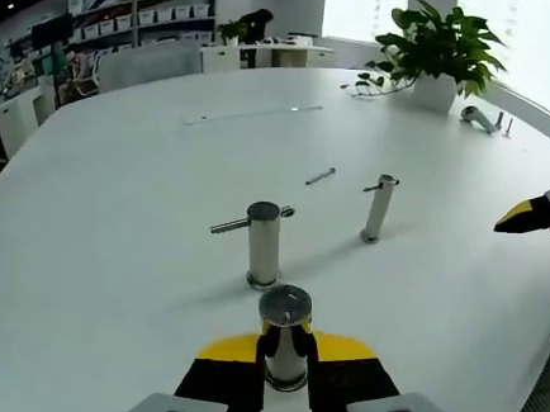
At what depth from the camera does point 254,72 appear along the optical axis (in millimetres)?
928

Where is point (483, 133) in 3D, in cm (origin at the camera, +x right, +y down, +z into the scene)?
(60.3, -21.9, 58.7)

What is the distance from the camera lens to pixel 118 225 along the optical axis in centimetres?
23.6

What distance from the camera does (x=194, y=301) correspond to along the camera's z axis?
176mm

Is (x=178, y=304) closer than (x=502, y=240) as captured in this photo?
Yes

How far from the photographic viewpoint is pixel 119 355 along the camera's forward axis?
0.135 m

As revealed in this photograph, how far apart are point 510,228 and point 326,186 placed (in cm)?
20.8

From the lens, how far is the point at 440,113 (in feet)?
2.199

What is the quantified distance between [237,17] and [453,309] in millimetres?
5328

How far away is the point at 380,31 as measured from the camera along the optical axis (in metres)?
2.533

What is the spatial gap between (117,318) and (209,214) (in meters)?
0.131

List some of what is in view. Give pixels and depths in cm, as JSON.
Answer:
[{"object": "bare pin", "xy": [285, 313], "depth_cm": 9.3}]

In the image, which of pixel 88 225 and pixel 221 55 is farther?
pixel 221 55

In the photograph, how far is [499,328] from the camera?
0.474 ft

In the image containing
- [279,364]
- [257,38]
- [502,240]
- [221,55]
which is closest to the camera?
[279,364]

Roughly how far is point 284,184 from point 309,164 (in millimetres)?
62

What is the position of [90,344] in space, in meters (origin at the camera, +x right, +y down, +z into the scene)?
(-0.130, 0.094, 0.136)

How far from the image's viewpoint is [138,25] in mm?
3476
